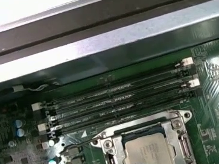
1. What's the depth of point x=164, y=29 in this frame? Reply in plain English.
Around 8.8 cm.
2. please estimate depth for point x=23, y=56
Reply in plain English.
Point x=23, y=56 sits about 9.3 cm away.
3. how far past point x=114, y=10 is the cpu cover located at x=180, y=144, depth-wise
Reply in plain English.
By about 13.4 cm.
4. Estimate how far the cpu cover located at x=180, y=144 lies from point x=23, y=56 in the physical scene. Reply in plain English.
The distance is about 17.9 cm.
5. Estimate the camera's range to point x=17, y=3. Reply in plain English.
Roughly 27.6 cm.
